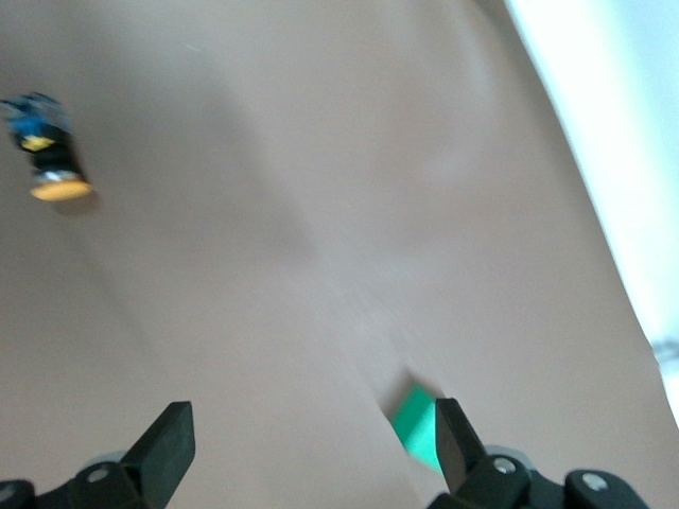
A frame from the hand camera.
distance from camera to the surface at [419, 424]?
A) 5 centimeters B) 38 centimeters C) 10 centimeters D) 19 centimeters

B

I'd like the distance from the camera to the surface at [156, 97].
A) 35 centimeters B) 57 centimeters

A

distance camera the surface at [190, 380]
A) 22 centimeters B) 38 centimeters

B

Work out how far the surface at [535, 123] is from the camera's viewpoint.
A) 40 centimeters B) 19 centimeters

A

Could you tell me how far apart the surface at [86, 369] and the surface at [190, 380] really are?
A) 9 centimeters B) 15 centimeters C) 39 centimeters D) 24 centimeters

A

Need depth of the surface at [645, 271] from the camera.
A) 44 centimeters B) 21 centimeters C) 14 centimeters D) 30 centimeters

A

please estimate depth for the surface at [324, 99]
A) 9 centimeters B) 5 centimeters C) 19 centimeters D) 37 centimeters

D

